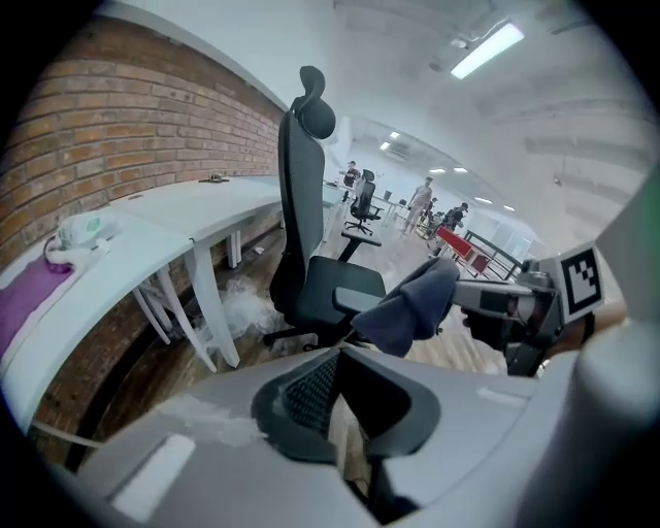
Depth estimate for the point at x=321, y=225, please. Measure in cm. Roughly 72.9cm
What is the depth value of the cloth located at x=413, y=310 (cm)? Roughly 16.3cm
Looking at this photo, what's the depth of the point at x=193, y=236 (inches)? Roughly 9.6in
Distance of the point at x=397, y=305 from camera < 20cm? Yes
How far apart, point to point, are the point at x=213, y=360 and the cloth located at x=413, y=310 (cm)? Roughly 96.1cm
